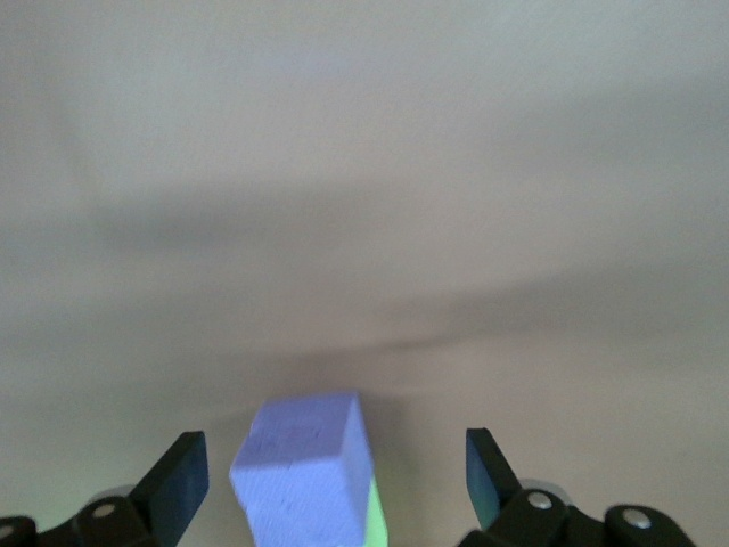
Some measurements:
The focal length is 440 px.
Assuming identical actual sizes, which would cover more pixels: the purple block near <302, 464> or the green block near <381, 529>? the purple block
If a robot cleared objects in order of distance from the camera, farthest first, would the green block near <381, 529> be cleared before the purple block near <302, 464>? yes
